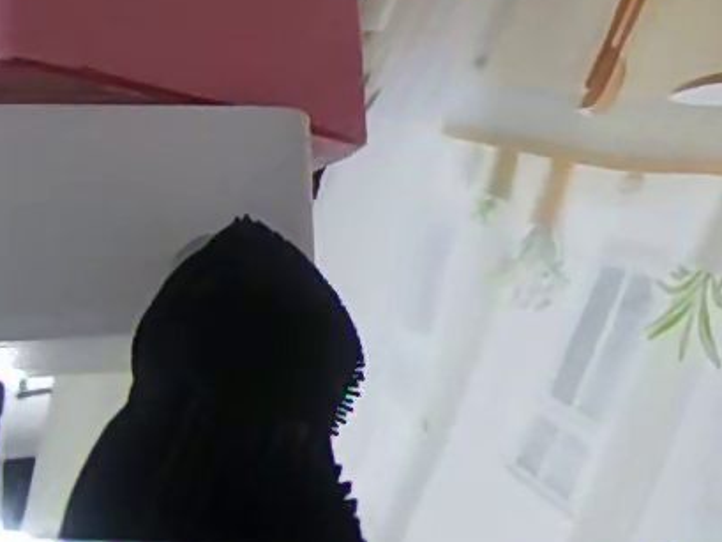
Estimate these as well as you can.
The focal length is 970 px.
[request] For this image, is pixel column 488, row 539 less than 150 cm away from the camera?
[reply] Yes.
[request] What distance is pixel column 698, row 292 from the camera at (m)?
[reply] 0.521 m.
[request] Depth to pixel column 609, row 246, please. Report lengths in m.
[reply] 0.624 m.
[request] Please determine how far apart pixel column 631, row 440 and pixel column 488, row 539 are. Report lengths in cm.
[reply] 14.2 cm.
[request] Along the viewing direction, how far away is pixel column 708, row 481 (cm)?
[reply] 46.3 cm.
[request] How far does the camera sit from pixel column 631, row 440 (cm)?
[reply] 52.7 cm.
